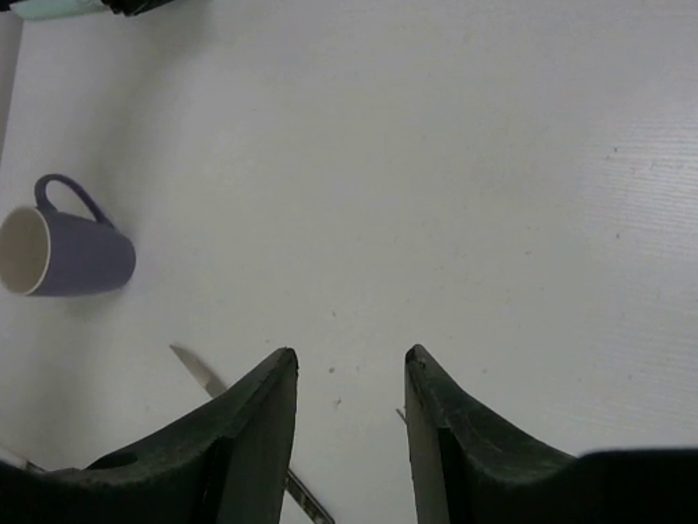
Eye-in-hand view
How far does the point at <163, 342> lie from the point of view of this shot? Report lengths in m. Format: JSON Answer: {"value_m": 0.542}
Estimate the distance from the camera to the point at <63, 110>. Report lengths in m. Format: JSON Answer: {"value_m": 0.653}
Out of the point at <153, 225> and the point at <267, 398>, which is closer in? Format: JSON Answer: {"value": "point at <267, 398>"}
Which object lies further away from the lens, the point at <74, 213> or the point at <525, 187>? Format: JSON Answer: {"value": "point at <74, 213>"}
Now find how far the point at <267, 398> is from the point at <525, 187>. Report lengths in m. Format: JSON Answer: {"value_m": 0.322}
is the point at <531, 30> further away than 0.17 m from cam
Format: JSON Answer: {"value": true}
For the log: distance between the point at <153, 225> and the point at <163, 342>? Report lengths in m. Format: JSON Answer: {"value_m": 0.121}
